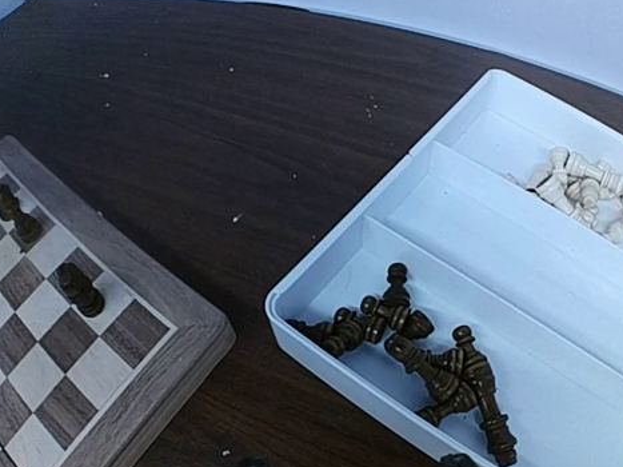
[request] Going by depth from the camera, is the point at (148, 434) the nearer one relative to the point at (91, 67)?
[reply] yep
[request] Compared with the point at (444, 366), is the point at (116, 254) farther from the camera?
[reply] yep
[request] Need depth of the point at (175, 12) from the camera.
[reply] That's 48.9 centimeters.
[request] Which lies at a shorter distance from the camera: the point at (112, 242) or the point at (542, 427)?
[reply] It looks like the point at (542, 427) is nearer.
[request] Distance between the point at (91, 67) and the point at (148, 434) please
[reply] They're about 39.3 centimeters apart.
